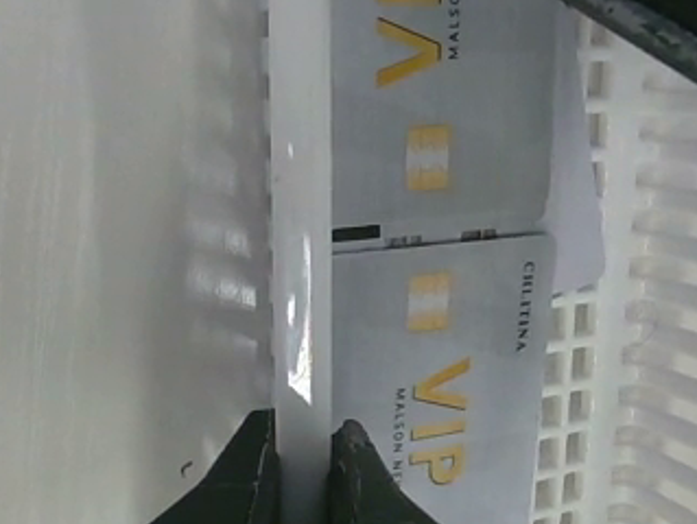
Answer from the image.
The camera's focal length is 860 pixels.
lens-to-point [523, 483] distance	17.7 centimeters.
Euclidean point [322, 485]–point [523, 483]	7.1 centimeters.
sensor-to-point [322, 485] distance	12.0 centimeters.
